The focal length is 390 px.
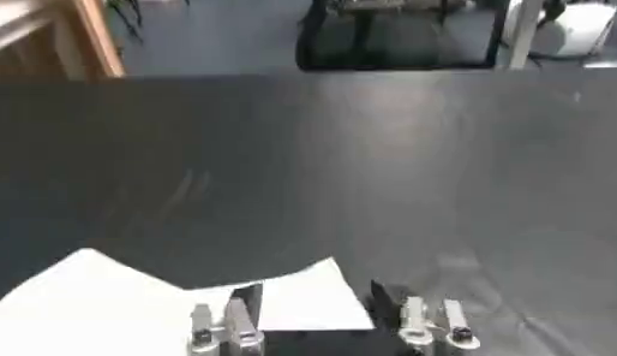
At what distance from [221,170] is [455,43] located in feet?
9.189

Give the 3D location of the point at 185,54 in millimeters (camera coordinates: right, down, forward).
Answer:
(-936, -931, 2992)

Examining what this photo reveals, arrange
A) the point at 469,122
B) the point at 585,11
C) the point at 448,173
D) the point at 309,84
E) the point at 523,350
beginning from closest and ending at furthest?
the point at 523,350
the point at 448,173
the point at 469,122
the point at 309,84
the point at 585,11

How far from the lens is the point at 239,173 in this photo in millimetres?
329

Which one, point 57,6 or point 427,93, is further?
point 57,6

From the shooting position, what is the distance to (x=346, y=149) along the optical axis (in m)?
0.350

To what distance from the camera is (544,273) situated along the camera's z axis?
0.233 m

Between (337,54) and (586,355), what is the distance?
1368 mm

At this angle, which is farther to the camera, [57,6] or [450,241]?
[57,6]

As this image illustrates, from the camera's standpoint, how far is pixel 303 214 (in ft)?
0.937

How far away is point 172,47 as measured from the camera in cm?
311.9

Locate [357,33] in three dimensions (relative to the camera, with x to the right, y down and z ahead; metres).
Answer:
(0.165, -0.494, 1.369)

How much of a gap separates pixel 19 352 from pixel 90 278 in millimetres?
54

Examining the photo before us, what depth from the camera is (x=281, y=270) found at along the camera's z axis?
245mm

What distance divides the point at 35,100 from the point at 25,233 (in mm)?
265

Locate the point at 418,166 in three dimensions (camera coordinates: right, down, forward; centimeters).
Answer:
(9.0, -0.9, 32.4)

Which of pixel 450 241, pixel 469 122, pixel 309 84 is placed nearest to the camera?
pixel 450 241

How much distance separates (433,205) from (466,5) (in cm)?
363.2

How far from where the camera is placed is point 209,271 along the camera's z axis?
24.8cm

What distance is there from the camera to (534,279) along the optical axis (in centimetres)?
22.9

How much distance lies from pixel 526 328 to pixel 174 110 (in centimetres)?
37.9

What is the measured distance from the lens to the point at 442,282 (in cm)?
23.2

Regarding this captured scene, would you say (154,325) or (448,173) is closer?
(154,325)
